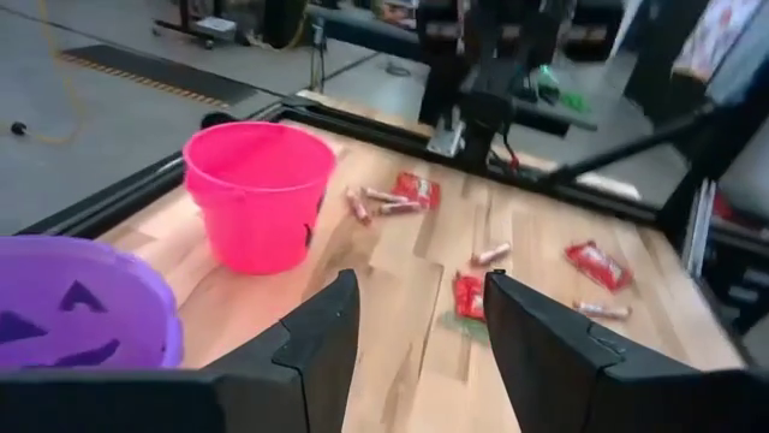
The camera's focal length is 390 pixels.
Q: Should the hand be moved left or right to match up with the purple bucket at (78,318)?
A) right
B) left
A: B
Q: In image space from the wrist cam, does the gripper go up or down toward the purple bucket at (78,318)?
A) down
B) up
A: A
